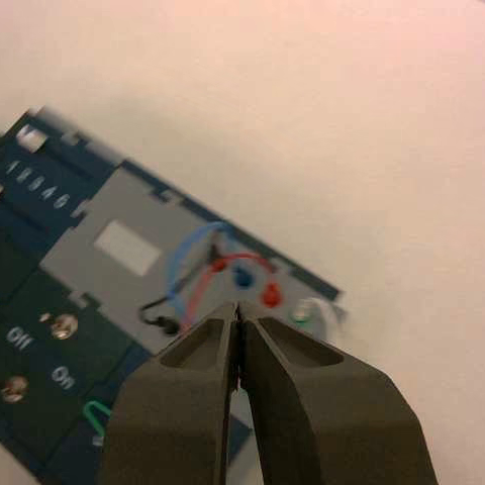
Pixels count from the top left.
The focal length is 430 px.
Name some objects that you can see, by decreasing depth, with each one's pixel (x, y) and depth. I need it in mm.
1. blue cable: [176, 259], 317 mm
2. black cable: [170, 326], 300 mm

